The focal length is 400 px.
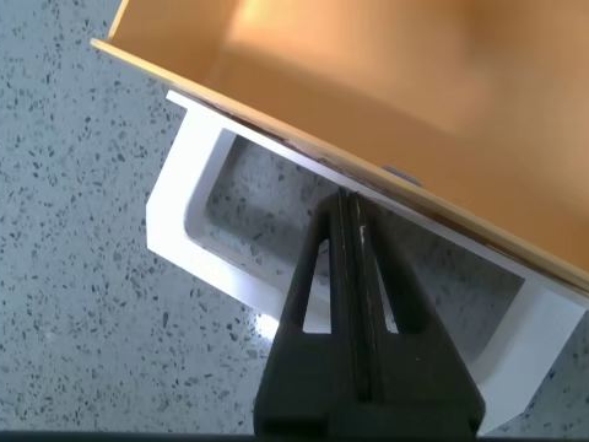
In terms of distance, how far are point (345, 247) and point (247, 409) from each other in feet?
0.413

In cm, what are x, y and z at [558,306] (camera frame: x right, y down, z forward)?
(9.0, 2.9, 13.0)

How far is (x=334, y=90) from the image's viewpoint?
14.9cm

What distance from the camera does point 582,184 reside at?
0.132 meters

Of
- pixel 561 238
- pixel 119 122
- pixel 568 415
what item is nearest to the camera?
pixel 561 238

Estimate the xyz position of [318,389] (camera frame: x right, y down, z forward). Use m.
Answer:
(0.004, 0.029, 0.067)

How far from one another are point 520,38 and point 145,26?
0.418 ft

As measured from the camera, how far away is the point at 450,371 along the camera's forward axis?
0.069 metres

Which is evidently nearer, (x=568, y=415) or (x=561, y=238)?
(x=561, y=238)

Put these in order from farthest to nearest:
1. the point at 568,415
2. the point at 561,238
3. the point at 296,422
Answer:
the point at 568,415, the point at 561,238, the point at 296,422

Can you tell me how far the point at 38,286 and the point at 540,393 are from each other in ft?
0.790

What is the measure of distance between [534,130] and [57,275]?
0.733 feet

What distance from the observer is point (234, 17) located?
0.160 meters

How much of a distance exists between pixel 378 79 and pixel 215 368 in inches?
5.76

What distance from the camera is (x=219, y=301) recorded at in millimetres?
187

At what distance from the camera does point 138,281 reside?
0.196m

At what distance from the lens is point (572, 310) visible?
0.129 metres

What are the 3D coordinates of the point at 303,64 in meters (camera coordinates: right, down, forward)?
(0.004, -0.059, 0.152)

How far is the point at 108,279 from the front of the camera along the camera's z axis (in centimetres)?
19.9

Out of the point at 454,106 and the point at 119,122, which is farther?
the point at 119,122

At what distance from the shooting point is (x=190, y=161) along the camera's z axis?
14.6cm

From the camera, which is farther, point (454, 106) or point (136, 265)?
point (136, 265)

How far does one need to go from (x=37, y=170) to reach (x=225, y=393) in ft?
0.476
